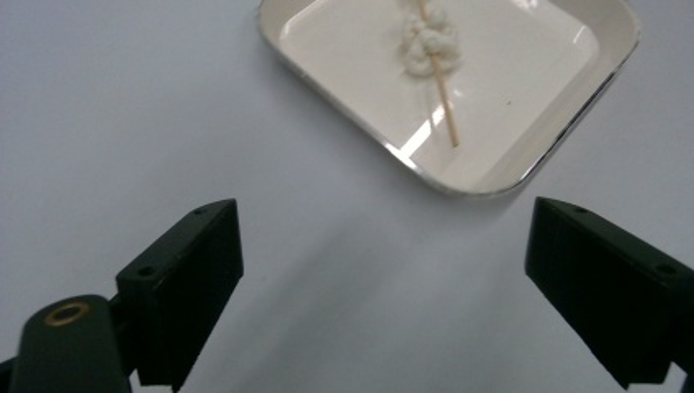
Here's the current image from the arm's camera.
more remote of the skewer at column 441, row 90 and the surface at column 459, row 266: The skewer at column 441, row 90.
direct distance the surface at column 578, row 164–the skewer at column 441, row 90: 74 mm.
the surface at column 578, row 164 observed depth: 167 mm.
deeper object, the surface at column 385, row 298 vs the surface at column 298, row 148: The surface at column 298, row 148.
more distant of the surface at column 555, row 246 / the surface at column 4, row 205: The surface at column 4, row 205.
